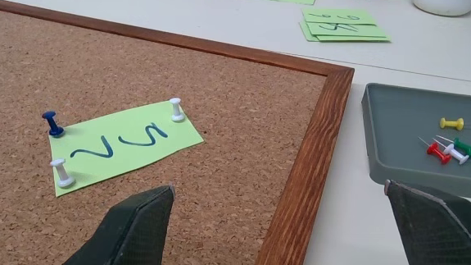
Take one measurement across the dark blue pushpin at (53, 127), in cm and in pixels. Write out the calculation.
Physical size: about 1.5 cm
Edge pixels: (46, 111), (58, 136)
Size in the image = sqrt((58 - 46)^2 + (136 - 111)^2) = 28 px
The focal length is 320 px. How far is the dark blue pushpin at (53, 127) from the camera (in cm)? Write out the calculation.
Depth = focal length * physical size / size in the image = 320 * 1.5 / 28 = 17.1 cm
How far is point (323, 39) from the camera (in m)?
0.316
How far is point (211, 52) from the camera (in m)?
0.265
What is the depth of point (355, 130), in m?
0.208
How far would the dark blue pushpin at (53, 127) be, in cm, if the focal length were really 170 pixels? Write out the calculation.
Depth = focal length * physical size / size in the image = 170 * 1.5 / 28 = 9.1 cm
